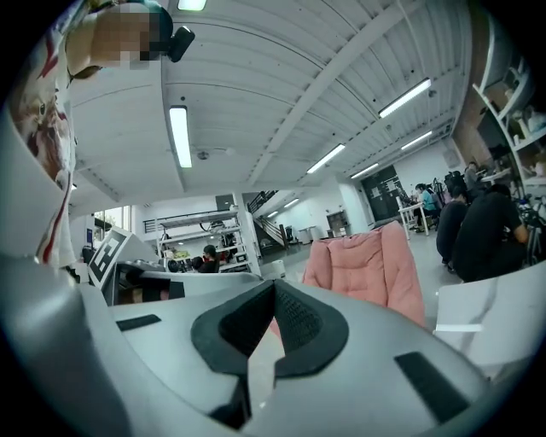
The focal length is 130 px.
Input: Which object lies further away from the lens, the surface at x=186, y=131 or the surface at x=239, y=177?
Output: surface at x=239, y=177
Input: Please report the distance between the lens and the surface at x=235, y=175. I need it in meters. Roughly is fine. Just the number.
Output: 3.4
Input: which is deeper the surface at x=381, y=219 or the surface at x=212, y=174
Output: surface at x=381, y=219
